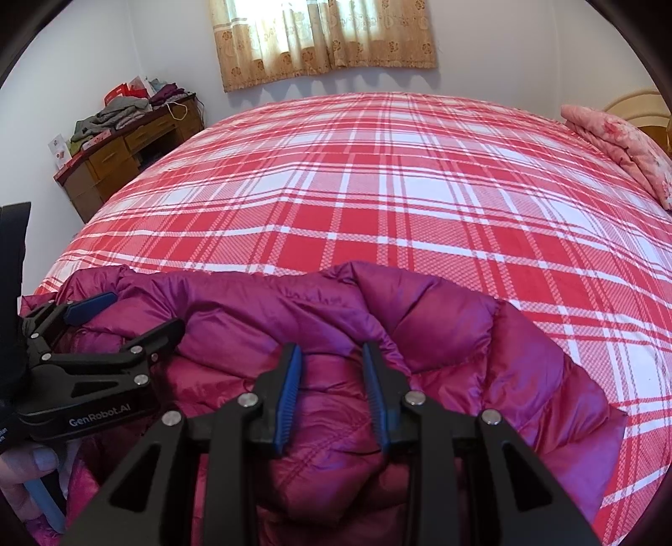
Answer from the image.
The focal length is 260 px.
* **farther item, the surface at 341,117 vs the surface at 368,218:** the surface at 341,117
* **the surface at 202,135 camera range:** 0.64m
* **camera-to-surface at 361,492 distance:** 0.08m
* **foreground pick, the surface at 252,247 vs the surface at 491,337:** the surface at 491,337
